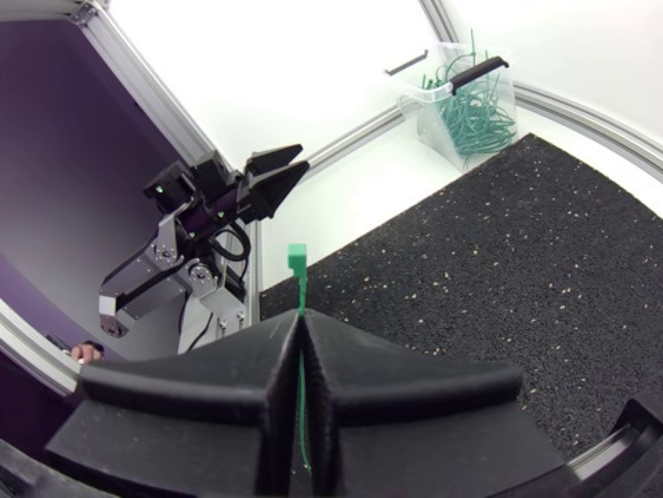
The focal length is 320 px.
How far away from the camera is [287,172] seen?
0.380 m

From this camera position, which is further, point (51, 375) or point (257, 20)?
point (257, 20)

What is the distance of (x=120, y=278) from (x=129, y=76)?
50.1 centimetres

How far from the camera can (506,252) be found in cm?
35.9

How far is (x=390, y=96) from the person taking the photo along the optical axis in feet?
2.518

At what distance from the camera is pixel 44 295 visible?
92.3 centimetres

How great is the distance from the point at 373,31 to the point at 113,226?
1634 mm

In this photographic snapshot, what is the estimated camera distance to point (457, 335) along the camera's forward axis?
326 mm

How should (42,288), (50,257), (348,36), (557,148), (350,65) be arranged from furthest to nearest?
(50,257) > (42,288) > (350,65) > (348,36) > (557,148)

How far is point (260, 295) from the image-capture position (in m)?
0.557

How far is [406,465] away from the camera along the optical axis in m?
0.032

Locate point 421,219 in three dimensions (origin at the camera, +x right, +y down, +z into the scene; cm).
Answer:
(14.4, -4.6, 48.2)

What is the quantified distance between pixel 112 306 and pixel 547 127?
0.893 metres

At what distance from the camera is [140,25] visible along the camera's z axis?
519mm

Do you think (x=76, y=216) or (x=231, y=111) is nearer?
(x=231, y=111)

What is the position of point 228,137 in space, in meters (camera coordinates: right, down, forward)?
(-0.267, -0.292, 0.756)

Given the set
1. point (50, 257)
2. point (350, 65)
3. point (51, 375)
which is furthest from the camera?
point (50, 257)

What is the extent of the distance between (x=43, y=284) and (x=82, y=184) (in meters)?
0.662

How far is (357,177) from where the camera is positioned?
0.698 m

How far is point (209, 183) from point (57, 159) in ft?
5.165

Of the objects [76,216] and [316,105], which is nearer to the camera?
[316,105]

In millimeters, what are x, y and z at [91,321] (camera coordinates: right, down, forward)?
(-1109, 361, 1130)

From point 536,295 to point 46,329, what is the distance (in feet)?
5.847
